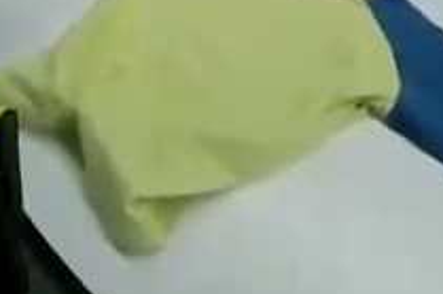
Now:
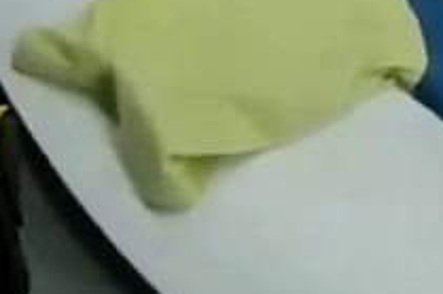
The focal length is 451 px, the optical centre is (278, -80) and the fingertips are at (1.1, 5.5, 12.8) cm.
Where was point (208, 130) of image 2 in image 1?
[175, 170]
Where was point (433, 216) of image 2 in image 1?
[410, 247]
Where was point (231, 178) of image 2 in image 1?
[200, 219]
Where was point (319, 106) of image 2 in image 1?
[288, 140]
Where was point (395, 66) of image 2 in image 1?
[367, 94]
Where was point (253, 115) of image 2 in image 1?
[220, 152]
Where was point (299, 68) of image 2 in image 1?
[267, 102]
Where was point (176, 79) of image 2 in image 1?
[142, 119]
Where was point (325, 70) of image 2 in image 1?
[294, 102]
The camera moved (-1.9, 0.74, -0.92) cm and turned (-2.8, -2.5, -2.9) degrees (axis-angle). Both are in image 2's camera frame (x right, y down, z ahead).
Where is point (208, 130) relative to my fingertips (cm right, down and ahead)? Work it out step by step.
Match in image 1: (175, 170)
Lens distortion: too large to triangulate
Estimated depth ≈ 28.4 cm
Right of the camera ≈ -4.8 cm
Down from the camera ≈ 14.5 cm
From the fingertips = (right, down, depth) − fingertips = (-4.8, 14.5, 28.4) − (1.1, 5.5, 12.8) = (-5.9, 9.0, 15.6) cm
Between the fingers? no
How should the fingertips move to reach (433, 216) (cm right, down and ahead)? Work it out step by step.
Match in image 1: (410, 247)
Lens distortion: too large to triangulate
Estimated depth ≈ 24.9 cm
Right of the camera ≈ 10.7 cm
Down from the camera ≈ 20.6 cm
From the fingertips = (right, down, depth) − fingertips = (10.7, 20.6, 24.9) − (1.1, 5.5, 12.8) = (9.6, 15.1, 12.1) cm
Between the fingers? no
